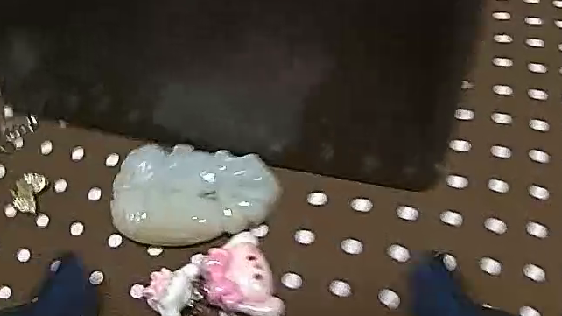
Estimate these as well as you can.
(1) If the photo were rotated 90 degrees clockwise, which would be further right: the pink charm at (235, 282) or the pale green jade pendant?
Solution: The pale green jade pendant.
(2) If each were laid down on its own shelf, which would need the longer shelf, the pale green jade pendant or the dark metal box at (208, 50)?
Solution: The dark metal box.
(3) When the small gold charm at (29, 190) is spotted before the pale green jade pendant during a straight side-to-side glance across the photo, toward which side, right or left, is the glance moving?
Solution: Right.
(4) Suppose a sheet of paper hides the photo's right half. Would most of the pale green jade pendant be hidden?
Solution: No.
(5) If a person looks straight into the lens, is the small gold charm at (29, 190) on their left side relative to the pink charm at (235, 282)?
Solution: No.
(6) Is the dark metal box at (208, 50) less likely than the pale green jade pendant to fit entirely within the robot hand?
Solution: Yes.
